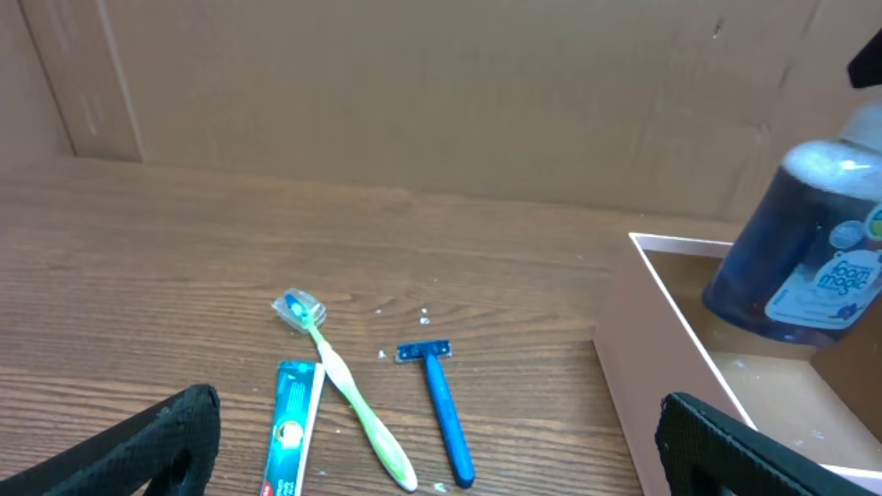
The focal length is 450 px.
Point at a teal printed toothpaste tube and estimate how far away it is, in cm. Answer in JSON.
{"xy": [301, 374], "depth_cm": 30.3}
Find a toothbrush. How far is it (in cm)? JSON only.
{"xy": [295, 312], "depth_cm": 34.6}
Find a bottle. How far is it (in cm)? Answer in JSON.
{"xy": [794, 287], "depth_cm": 22.6}
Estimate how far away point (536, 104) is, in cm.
55.2
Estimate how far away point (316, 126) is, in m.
0.580
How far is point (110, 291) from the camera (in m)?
0.376
